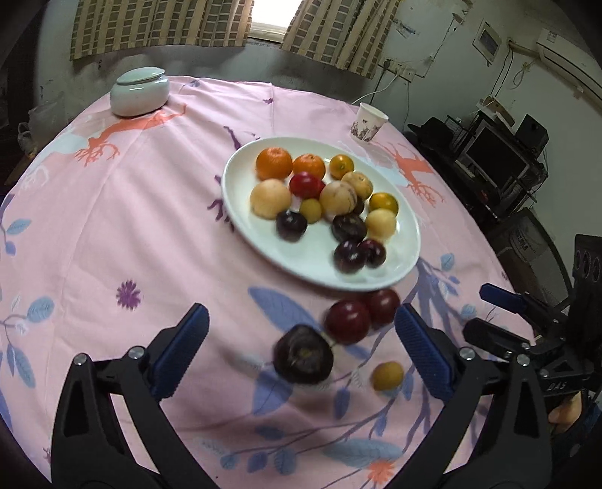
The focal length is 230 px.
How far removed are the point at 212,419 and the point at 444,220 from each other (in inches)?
17.84

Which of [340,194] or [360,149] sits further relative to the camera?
[360,149]

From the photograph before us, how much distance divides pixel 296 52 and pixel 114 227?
1012 mm

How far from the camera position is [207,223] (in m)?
0.228

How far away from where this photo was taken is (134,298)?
0.509 ft

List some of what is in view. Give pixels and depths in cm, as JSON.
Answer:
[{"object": "dark plum", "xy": [303, 354], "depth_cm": 15.6}, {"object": "lidded pale ceramic jar", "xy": [139, 90], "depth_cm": 29.2}, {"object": "paper cup", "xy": [369, 122], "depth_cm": 44.6}, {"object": "red plum", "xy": [306, 185], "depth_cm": 24.7}, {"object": "small yellow fruit", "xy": [388, 375], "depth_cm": 16.0}, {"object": "white plate", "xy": [312, 263], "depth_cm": 22.9}]

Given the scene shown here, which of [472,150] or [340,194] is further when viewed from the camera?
[472,150]

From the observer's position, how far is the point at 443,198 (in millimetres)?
429

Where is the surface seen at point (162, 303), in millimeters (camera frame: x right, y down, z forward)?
(-115, 54, 163)

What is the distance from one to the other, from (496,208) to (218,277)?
47.60 inches

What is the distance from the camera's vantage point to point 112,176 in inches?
8.65

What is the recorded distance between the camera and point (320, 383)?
160mm

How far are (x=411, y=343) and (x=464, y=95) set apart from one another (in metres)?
1.739

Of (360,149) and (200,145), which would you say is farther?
(360,149)

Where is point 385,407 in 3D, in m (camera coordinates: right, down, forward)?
(0.075, 0.151, 0.155)

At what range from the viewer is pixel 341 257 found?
0.744ft

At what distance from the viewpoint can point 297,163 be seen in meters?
0.293

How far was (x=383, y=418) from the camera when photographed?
0.147 meters
